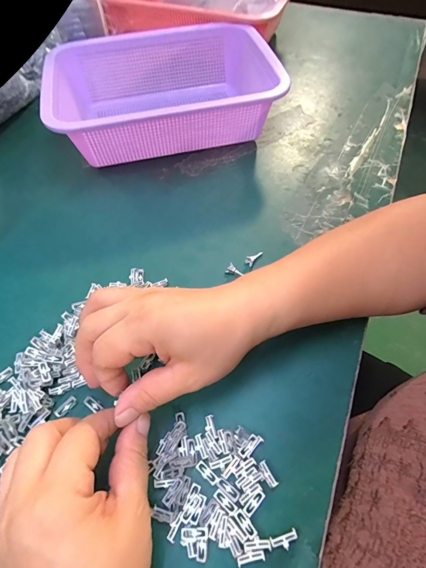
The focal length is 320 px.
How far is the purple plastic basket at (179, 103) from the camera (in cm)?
39.9
